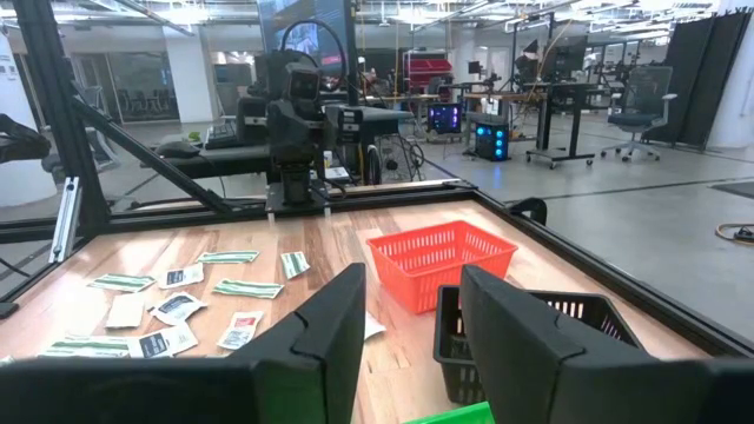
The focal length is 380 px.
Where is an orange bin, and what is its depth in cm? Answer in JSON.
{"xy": [422, 254], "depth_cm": 52.2}
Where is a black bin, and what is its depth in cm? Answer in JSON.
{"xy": [590, 307], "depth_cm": 35.5}
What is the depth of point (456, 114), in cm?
416.4
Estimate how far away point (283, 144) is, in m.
0.523
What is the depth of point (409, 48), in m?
4.076
